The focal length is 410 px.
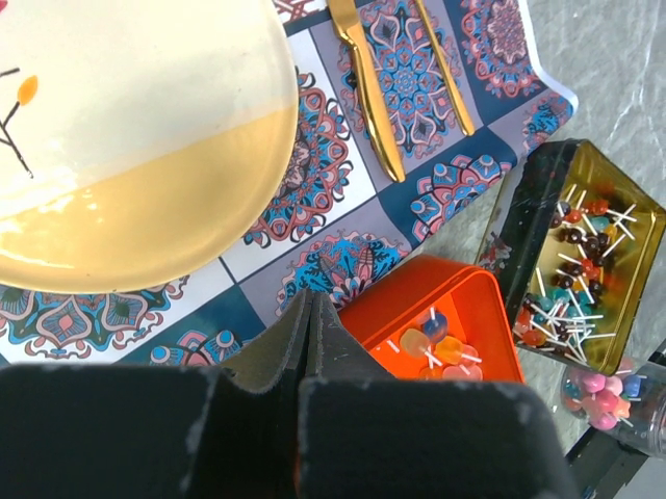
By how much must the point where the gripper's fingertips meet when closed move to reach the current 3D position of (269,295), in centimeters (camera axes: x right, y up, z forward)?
(-3.4, -1.0, 11.3)

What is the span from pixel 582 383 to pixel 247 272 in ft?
1.246

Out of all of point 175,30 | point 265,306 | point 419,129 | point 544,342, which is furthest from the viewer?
point 544,342

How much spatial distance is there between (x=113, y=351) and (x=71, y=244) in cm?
6.4

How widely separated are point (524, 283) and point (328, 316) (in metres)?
0.239

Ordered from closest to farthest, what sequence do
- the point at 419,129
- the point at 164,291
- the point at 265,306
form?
the point at 164,291 < the point at 265,306 < the point at 419,129

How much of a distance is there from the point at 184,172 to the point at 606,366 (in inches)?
16.22

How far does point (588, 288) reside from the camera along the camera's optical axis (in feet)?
1.358

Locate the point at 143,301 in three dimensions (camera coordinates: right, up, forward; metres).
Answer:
(-0.106, -0.028, 0.229)

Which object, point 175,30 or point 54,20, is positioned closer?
point 54,20

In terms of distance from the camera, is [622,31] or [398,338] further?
[622,31]

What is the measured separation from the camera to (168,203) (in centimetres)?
22.0

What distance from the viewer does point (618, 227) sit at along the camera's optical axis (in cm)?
41.3

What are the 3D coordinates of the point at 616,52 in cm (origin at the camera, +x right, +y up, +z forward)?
(28.4, 19.9, 40.1)

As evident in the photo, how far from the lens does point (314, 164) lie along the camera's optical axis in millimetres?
266

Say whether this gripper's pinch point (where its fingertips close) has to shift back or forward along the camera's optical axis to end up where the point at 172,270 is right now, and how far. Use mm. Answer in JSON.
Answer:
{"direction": "forward", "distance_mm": 74}

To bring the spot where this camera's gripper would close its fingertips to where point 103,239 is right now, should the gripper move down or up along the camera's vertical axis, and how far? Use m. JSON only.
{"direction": "up", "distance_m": 0.024}

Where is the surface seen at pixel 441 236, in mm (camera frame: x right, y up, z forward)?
(89, 13, 328)

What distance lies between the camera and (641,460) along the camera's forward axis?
1.786ft

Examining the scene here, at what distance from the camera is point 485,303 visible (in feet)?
0.986

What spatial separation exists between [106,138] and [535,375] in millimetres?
426

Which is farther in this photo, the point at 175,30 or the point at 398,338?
the point at 398,338

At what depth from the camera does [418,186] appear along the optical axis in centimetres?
30.5

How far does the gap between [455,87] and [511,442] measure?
322mm

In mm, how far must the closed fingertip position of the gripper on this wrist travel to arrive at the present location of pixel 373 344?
104

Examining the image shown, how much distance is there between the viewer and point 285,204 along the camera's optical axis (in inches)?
10.22

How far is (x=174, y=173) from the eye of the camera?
0.220 metres
